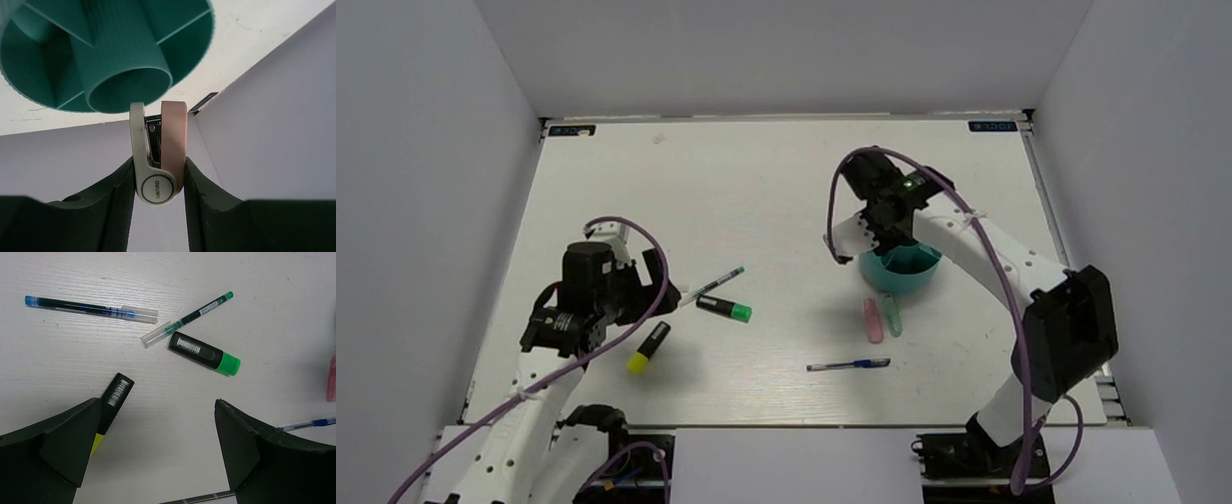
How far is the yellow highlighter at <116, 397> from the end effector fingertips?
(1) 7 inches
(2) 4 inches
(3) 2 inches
2
